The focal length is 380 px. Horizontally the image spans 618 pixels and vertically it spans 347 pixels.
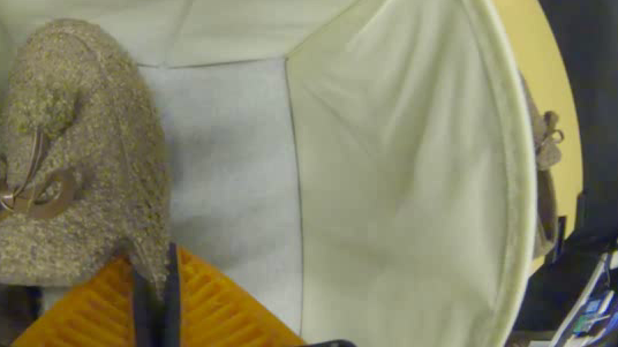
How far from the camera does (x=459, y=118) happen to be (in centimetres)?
15.0

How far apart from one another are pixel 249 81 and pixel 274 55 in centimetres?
2.8

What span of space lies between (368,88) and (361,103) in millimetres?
11

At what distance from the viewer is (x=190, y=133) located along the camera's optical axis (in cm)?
23.6

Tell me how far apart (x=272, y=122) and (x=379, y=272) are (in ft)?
0.459

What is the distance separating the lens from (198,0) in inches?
5.90

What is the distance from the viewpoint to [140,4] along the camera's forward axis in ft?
0.461

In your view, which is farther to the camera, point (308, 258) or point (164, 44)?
point (308, 258)

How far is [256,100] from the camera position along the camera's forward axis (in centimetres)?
26.1

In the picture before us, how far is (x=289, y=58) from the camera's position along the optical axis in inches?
10.39

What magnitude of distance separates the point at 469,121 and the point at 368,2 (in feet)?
0.296

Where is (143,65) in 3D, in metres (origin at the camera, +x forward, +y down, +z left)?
(0.217, -0.080, 0.105)

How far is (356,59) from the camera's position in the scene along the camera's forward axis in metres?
0.201

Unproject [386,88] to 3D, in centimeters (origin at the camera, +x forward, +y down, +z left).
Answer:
(18.7, -4.6, -4.2)

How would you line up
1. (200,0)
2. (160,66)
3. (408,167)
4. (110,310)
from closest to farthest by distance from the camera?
(110,310)
(200,0)
(408,167)
(160,66)

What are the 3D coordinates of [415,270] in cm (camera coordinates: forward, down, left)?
(17.5, 5.4, -5.5)

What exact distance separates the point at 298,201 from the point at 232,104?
0.091 metres

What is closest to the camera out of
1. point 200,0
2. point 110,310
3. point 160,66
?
point 110,310

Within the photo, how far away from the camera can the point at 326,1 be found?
179mm

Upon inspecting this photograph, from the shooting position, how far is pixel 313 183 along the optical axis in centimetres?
25.4

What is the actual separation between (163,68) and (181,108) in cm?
3.4

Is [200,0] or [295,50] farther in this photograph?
[295,50]

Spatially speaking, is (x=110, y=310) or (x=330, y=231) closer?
(x=110, y=310)
